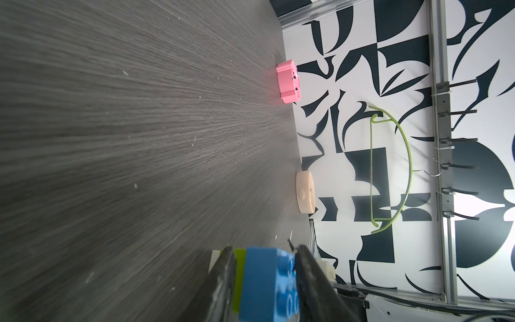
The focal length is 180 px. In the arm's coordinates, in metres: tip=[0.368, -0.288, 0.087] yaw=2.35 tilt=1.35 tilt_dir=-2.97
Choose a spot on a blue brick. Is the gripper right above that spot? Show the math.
Blue brick: at (269, 303)
Spot straight below the gripper: (262, 256)
Gap right in the image ≈ -0.007 m (measured parallel to the ground, though from here the point appears right of the landing spot)
Gap up in the image ≈ -0.017 m
Image right, in the arm's axes = (cos(yaw), sin(yaw)) = (cos(2.35), sin(2.35)) = (-0.703, 0.711)
Image up, in the arm's axes = (-sin(yaw), cos(yaw)) = (-0.711, -0.703)
Move = gap right · image right + gap up · image up = -0.007 · (-0.703, 0.711) + (-0.017) · (-0.711, -0.703) = (0.017, 0.007) m
New position = tip + move = (0.368, -0.288) + (0.017, 0.007) = (0.385, -0.281) m
Distance to move = √(0.017² + 0.007²) = 0.018 m
Lined up (within 0.02 m)? 0.018 < 0.02, so yes
